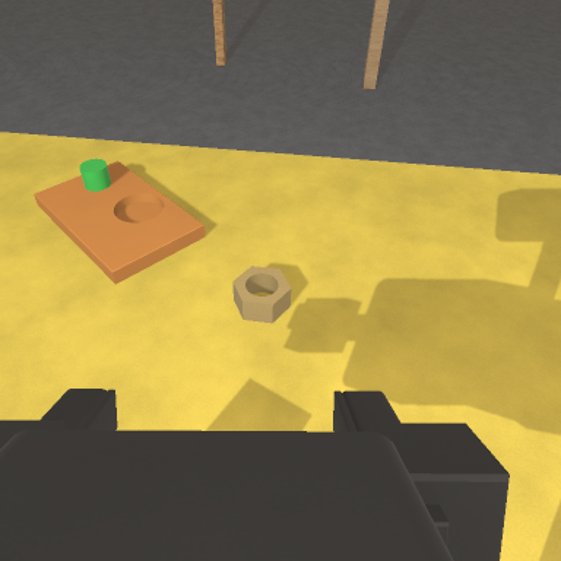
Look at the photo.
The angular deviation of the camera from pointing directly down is 46°.
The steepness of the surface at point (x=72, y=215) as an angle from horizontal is 0°.
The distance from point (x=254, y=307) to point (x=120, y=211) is 15.5 cm.
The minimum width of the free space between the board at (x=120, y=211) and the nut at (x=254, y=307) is 6.2 cm.
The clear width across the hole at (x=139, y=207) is 3.8 cm.
